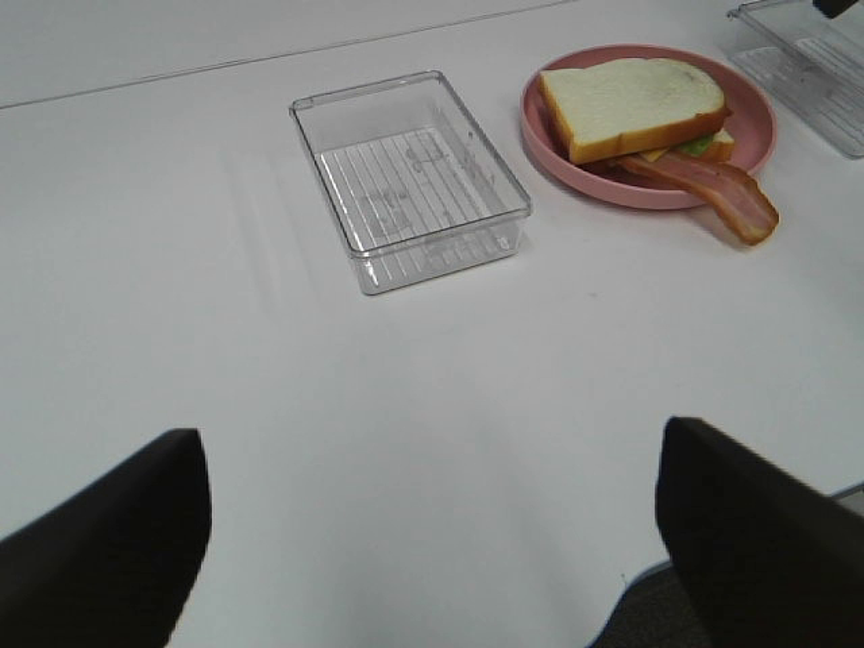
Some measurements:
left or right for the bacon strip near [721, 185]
right
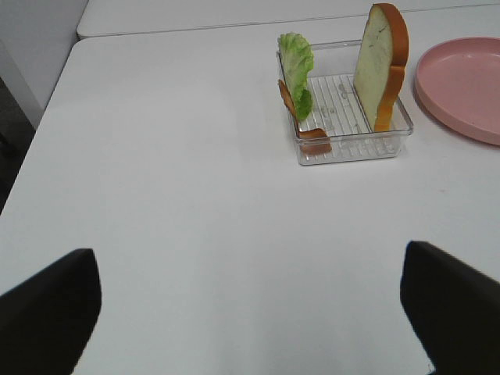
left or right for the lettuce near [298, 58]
right
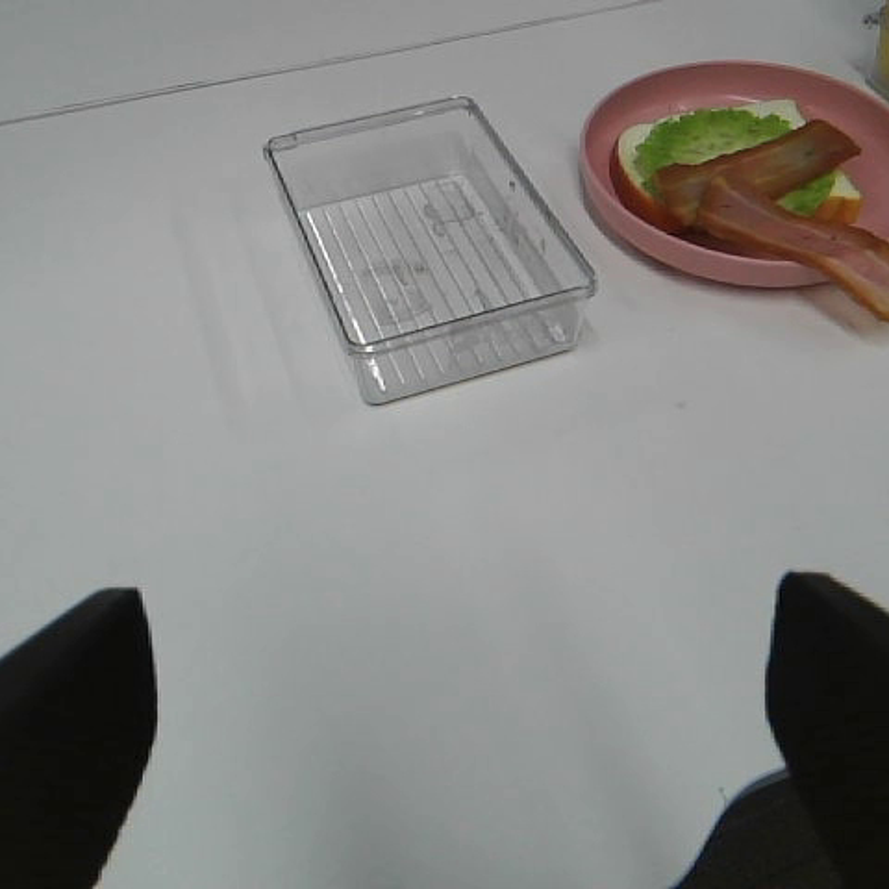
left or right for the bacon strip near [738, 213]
right
